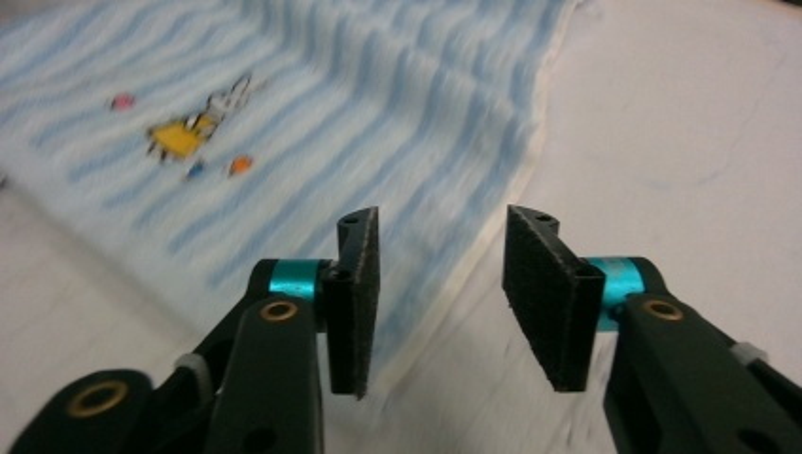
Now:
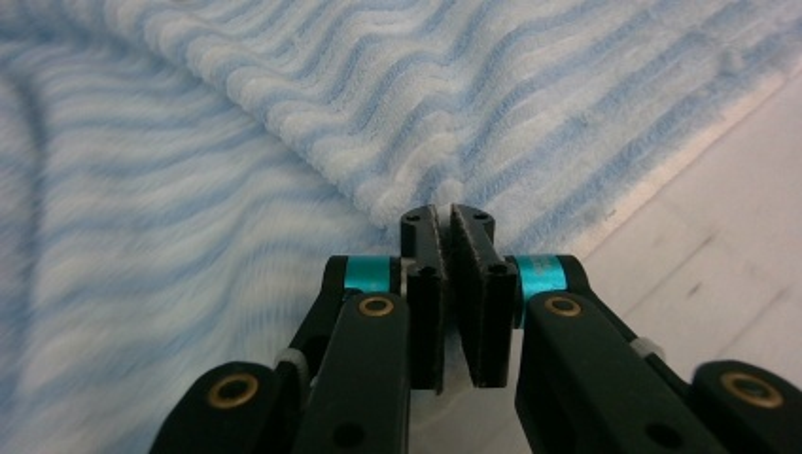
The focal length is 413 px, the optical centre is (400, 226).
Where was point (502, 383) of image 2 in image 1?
on the gripper
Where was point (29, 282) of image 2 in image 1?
out of view
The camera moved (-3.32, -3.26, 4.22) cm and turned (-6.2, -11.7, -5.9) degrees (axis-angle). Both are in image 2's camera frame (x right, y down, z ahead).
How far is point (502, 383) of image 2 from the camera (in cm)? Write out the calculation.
Match in image 1: it moves with the camera, so can't triangulate
Depth by eye: about 8.0 cm
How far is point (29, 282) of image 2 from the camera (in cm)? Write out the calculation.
Match in image 1: out of view, so can't triangulate
Depth by eye: about 12.0 cm
